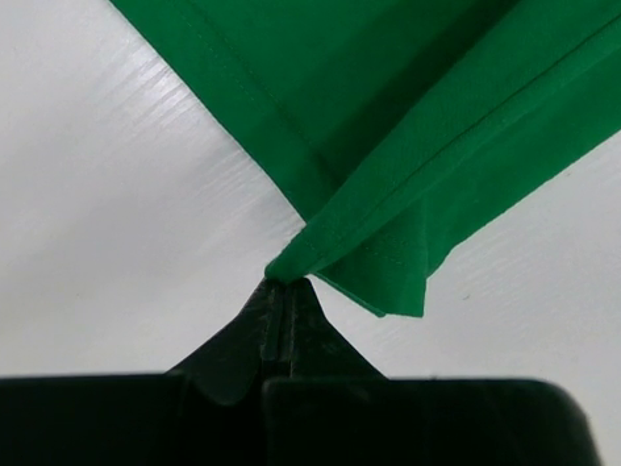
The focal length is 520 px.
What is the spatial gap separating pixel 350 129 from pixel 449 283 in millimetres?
78

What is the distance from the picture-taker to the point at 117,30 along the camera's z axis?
171 mm

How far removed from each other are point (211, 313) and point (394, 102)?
116 mm

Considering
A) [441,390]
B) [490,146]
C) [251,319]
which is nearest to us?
[441,390]

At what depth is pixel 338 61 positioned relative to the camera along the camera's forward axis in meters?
0.170

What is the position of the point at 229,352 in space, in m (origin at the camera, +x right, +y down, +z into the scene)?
(-0.014, 0.020, 0.088)

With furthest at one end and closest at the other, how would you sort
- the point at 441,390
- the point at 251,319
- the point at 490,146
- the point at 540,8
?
the point at 490,146
the point at 540,8
the point at 251,319
the point at 441,390

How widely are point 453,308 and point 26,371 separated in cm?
19.8

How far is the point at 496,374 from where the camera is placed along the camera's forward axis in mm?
231

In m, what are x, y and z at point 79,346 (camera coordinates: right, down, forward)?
(-0.105, 0.052, 0.233)

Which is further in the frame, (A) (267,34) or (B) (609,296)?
(B) (609,296)

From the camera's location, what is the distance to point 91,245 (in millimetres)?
209

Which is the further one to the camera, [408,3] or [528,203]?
[528,203]

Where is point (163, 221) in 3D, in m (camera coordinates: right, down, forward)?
(-0.058, -0.004, 0.203)

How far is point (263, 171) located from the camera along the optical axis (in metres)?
0.192

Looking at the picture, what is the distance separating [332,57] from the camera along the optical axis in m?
0.170

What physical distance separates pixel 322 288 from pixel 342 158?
58 millimetres

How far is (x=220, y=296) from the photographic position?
0.218 metres

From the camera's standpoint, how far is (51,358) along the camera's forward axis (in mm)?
237

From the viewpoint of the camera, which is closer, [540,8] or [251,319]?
[251,319]

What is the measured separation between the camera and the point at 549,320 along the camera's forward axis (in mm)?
217

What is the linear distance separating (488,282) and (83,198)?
0.541ft

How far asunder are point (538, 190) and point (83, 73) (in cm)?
17.0
